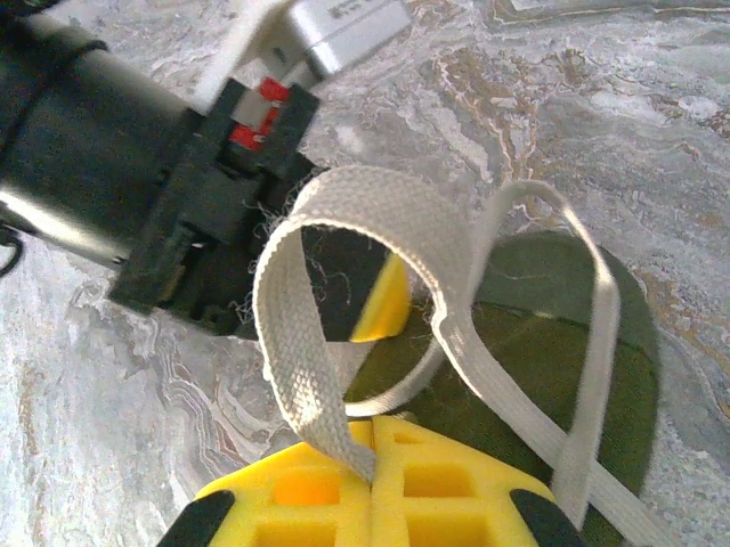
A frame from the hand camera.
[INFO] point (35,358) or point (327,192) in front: point (327,192)
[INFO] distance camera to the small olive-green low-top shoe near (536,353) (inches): 6.0
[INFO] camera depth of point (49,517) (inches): 9.2
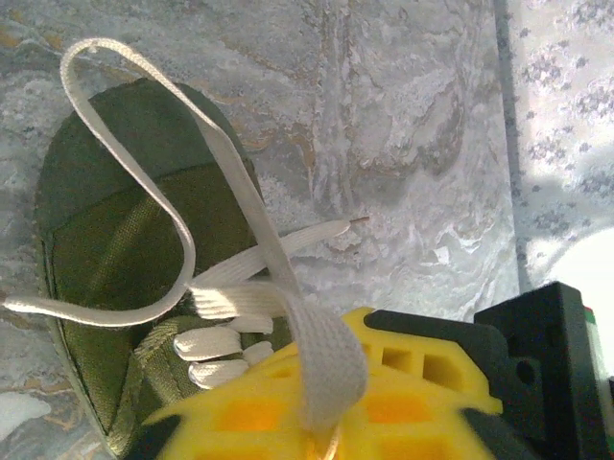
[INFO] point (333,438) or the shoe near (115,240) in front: point (333,438)
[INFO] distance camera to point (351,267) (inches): 11.5
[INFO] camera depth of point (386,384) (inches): 2.8
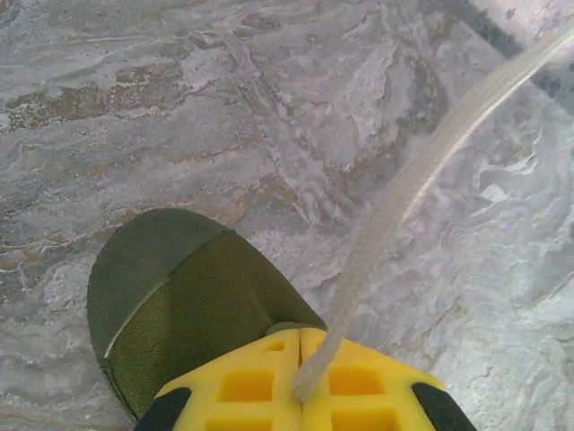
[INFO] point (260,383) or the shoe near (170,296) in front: point (260,383)
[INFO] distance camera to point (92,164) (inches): 8.8
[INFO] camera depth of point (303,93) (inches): 12.2
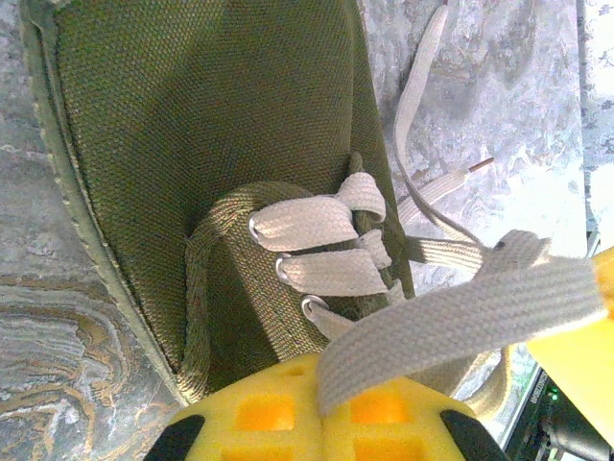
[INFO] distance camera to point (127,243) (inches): 3.6
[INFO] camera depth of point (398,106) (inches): 7.7
